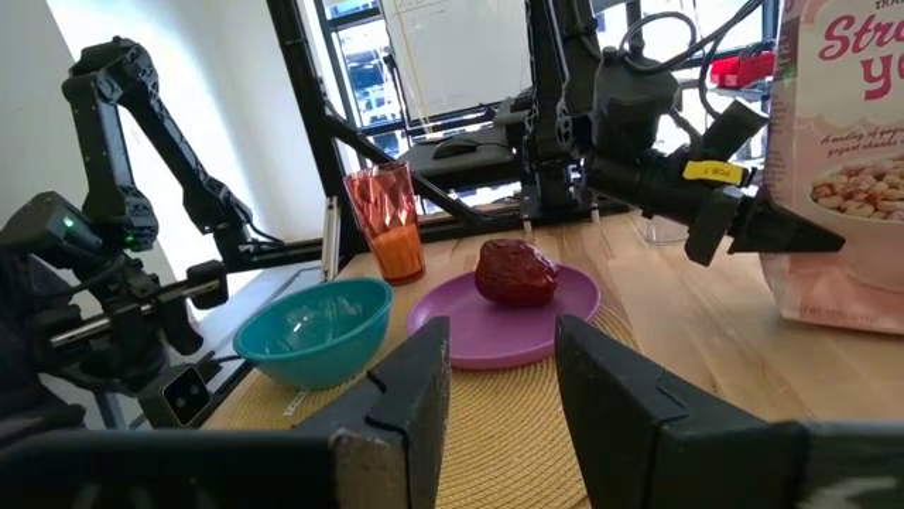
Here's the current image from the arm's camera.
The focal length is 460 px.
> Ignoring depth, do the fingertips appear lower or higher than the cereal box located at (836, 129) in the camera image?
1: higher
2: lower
2
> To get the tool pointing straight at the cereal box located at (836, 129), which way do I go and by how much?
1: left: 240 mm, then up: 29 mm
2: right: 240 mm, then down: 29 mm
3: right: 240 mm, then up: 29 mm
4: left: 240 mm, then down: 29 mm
3
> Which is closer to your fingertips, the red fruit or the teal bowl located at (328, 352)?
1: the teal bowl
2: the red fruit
1
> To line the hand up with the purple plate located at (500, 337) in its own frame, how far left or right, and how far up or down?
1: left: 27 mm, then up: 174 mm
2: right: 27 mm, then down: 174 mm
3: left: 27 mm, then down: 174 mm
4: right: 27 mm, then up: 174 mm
2
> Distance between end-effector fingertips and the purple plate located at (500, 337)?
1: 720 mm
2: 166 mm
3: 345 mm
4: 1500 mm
3
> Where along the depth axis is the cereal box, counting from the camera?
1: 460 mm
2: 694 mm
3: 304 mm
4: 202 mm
3
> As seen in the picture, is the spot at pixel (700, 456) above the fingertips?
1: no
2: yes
1
